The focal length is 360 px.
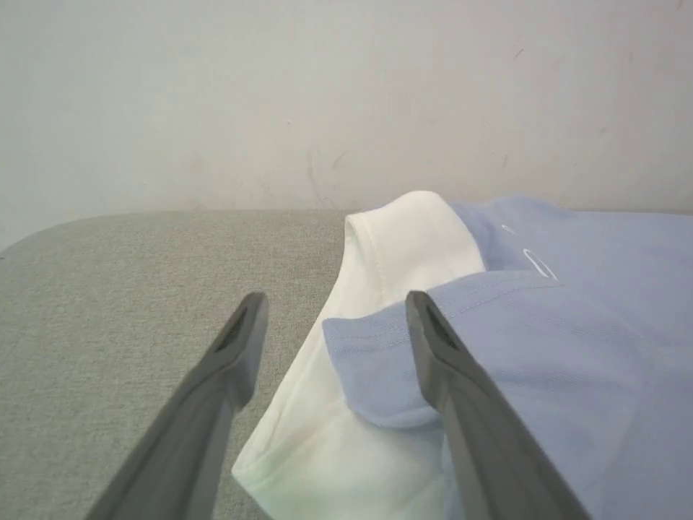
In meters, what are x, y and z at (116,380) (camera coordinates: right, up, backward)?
(-0.129, -0.068, -0.198)

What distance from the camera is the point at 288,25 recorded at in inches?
14.28

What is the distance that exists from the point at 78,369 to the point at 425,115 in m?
0.419

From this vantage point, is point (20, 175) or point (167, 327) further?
point (20, 175)

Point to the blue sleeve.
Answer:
(387, 361)

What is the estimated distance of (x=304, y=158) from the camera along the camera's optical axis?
45.7 centimetres

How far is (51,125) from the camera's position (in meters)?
0.402

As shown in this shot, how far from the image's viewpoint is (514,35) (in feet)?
1.259

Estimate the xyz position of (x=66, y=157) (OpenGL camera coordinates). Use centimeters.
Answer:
(-34.8, 12.7, -42.9)

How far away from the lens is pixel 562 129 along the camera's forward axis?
0.456 m

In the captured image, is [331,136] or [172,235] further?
[331,136]

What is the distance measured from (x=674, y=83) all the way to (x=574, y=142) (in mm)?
138

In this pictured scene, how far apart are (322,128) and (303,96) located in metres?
0.044

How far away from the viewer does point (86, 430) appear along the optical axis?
0.176 meters

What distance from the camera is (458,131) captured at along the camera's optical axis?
44.9 centimetres

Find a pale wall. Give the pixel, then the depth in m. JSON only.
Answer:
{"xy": [323, 94], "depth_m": 0.409}

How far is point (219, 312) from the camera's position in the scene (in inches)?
9.33

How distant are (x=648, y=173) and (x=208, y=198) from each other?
0.639m

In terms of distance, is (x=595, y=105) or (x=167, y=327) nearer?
(x=167, y=327)
